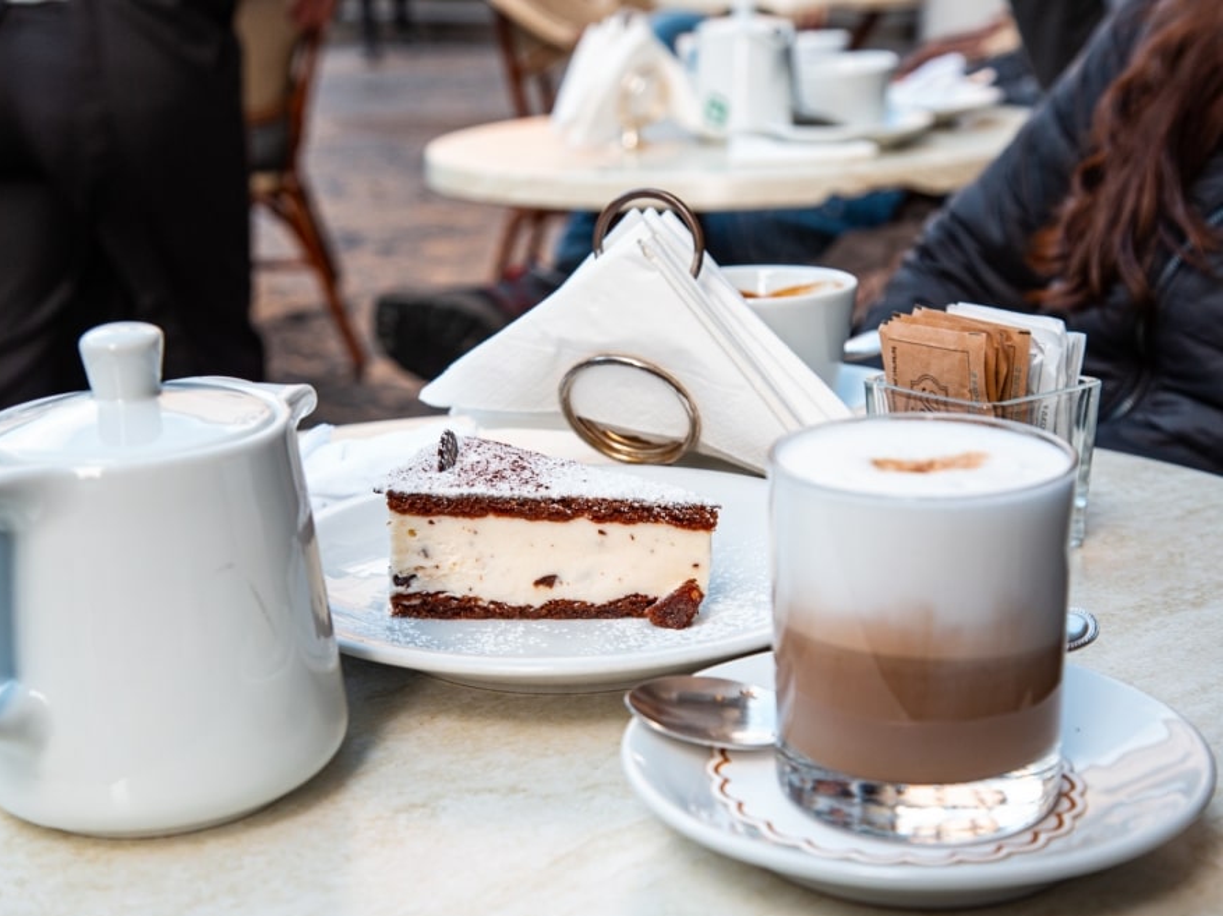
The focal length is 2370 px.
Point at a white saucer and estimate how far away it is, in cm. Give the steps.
Pixel: (1077, 838)
Edges: (661, 817), (1209, 795)
Span in pixels = √((1209 - 661)² + (817 - 795)²) = 548 px
Actual span ≈ 14.0 cm
Distance = focal length · actual span / span in pixels = 2370 · 14.0 / 548 = 60.5 cm
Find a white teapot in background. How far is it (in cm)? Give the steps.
Pixel: (128, 601)
Edges: (115, 328), (137, 833)
Span in pixels = √((137 - 115)² + (833 - 328)²) = 505 px
Actual span ≈ 13.2 cm
Distance = focal length · actual span / span in pixels = 2370 · 13.2 / 505 = 61.9 cm
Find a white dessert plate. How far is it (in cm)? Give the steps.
Pixel: (557, 642)
Edges: (333, 615), (766, 598)
Span in pixels = √((766 - 333)² + (615 - 598)²) = 433 px
Actual span ≈ 13.6 cm
Distance = focal length · actual span / span in pixels = 2370 · 13.6 / 433 = 74.4 cm
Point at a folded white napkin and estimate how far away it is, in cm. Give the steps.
Pixel: (656, 335)
Edges: (426, 385), (849, 411)
Span in pixels = √((849 - 426)² + (411 - 385)²) = 424 px
Actual span ≈ 15.3 cm
Distance = focal length · actual span / span in pixels = 2370 · 15.3 / 424 = 85.5 cm
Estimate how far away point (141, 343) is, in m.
0.628
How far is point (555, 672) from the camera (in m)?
0.684
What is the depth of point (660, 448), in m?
0.873
